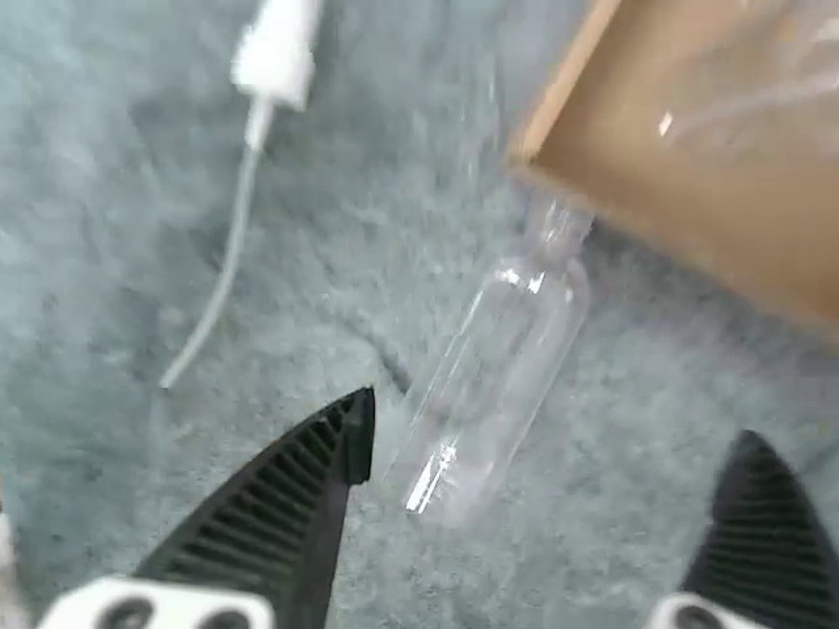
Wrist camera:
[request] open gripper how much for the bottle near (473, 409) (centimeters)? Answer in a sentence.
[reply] To fit around the bottle near (473, 409), the fingers should spread 4.1 centimeters.
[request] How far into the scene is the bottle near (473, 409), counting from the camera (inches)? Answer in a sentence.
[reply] The bottle near (473, 409) appears at a camera distance of 8.8 inches.
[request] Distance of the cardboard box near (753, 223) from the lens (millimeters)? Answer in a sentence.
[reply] The camera is separated from the cardboard box near (753, 223) by 214 millimeters.
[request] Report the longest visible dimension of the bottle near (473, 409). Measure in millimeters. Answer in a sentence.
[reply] From one end to the other, the bottle near (473, 409) is roughly 130 millimeters.
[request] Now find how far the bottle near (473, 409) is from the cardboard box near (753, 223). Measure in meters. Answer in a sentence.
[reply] A straight line from the cardboard box near (753, 223) to the bottle near (473, 409) would be 0.121 meters long.
